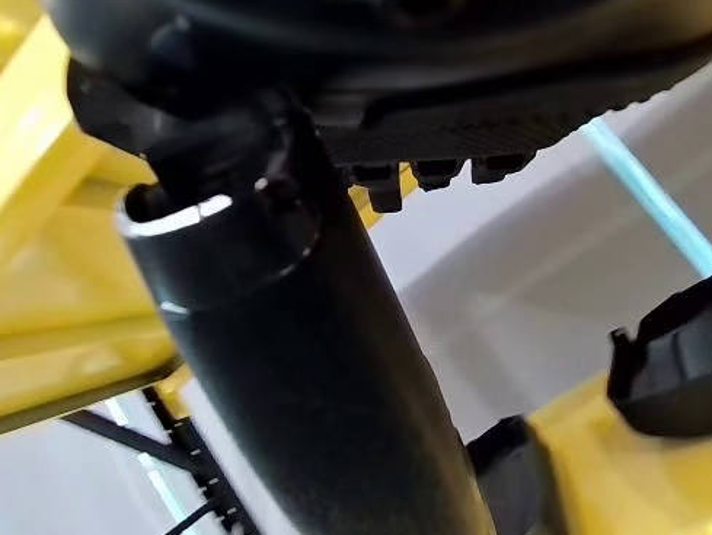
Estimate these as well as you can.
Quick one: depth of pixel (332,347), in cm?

About 5.7 centimeters.

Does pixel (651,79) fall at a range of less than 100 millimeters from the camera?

Yes.

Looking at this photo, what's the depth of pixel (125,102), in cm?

About 5.7 centimeters from the camera.

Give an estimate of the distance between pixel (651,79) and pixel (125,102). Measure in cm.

About 6.8 centimeters, straight-line.

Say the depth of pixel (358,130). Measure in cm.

Roughly 6.3 centimeters from the viewpoint.

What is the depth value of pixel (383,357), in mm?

It's about 61 millimeters away.

